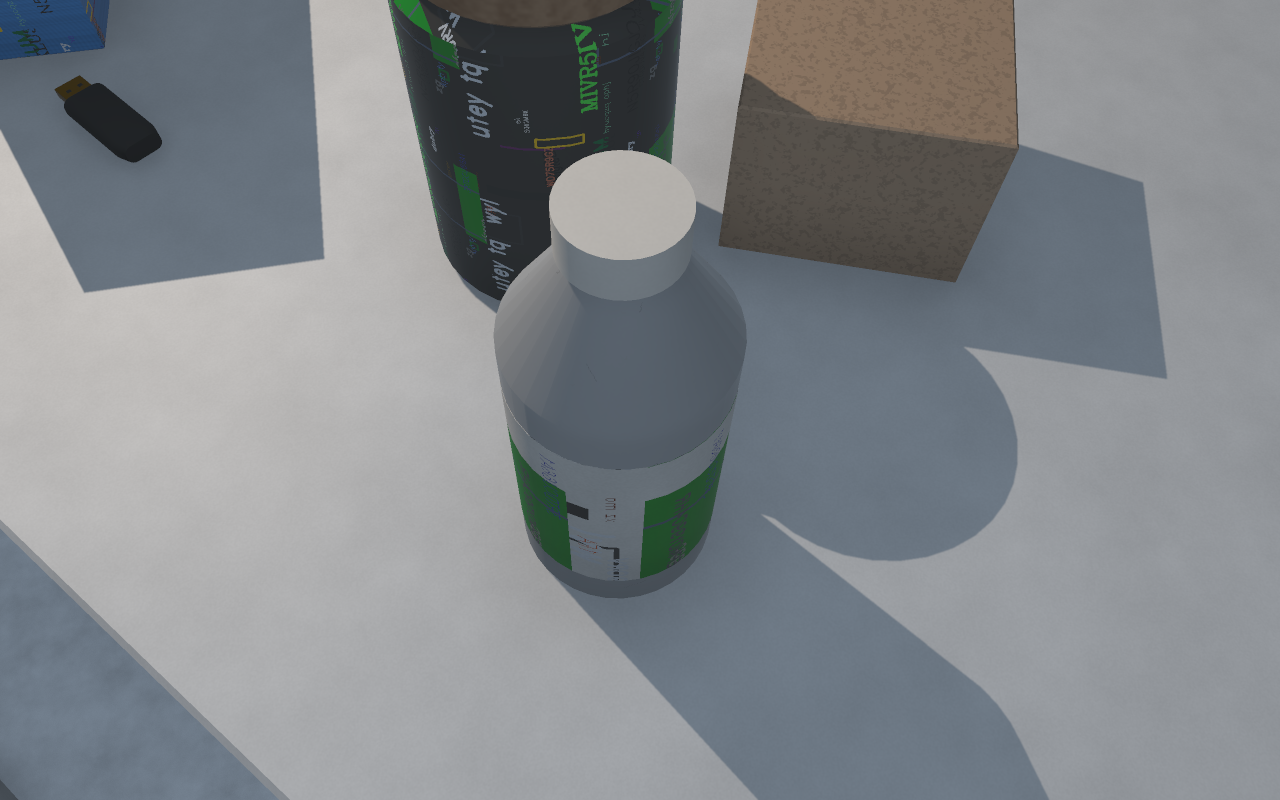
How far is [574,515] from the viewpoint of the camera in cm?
26.2

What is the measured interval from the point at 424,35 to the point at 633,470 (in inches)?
5.29

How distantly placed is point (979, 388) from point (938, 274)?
0.05 metres

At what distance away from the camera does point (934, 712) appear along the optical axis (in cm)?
29.2

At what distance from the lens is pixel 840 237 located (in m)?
0.37

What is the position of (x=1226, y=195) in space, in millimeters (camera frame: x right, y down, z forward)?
(241, -84, 406)

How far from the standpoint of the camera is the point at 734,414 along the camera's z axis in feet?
1.13

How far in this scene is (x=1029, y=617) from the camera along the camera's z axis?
1.011 ft

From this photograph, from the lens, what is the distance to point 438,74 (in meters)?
0.28

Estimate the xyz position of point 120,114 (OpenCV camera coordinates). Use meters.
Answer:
(-0.210, -0.115, 0.400)

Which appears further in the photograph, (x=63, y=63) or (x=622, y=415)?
(x=63, y=63)

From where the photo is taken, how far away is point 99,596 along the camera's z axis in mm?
304

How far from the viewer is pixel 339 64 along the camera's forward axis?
43.3 centimetres

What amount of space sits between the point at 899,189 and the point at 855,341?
0.184 ft

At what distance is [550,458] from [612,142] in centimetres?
11.0

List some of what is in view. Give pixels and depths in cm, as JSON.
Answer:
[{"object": "box", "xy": [873, 132], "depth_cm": 32.3}]

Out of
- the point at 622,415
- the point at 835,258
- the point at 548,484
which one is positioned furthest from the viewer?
the point at 835,258
